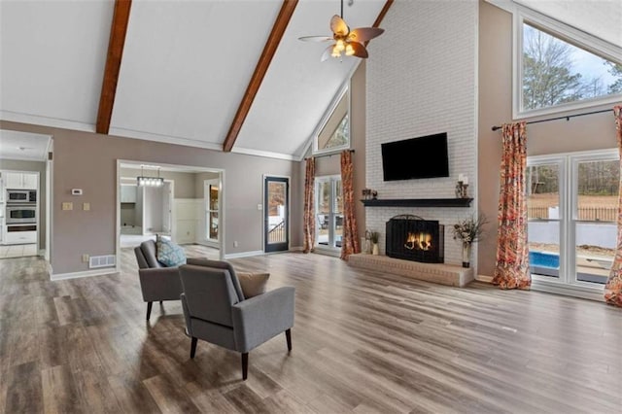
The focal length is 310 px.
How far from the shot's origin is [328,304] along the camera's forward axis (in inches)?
169

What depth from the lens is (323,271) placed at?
6.38m

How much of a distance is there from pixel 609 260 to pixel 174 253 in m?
6.17

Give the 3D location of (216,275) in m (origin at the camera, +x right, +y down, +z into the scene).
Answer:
(-0.76, 0.55, 2.47)

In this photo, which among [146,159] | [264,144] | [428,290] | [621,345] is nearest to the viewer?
[621,345]

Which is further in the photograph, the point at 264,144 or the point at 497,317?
the point at 264,144

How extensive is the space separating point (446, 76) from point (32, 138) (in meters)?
8.11

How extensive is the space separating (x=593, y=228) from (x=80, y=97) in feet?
28.4

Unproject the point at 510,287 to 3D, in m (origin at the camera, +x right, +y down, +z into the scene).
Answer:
(3.25, 1.30, 5.00)

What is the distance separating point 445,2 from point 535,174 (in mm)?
3648

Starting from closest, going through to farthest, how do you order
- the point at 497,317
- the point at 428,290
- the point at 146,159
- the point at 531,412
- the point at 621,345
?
the point at 531,412 → the point at 621,345 → the point at 497,317 → the point at 428,290 → the point at 146,159

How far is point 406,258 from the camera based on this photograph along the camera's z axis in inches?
251

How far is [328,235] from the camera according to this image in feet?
28.0

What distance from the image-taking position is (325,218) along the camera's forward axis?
342 inches

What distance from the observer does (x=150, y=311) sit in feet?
12.4

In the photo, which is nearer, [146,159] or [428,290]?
[428,290]

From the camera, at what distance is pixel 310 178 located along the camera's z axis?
870 centimetres

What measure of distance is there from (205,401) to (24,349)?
2159mm

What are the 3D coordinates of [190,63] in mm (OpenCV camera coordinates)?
(-2226, -2658, 5699)

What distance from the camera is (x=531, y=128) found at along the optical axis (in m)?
4.98

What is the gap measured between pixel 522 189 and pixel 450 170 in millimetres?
1226

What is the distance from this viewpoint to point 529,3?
4793mm

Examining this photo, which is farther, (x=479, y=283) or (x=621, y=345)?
(x=479, y=283)
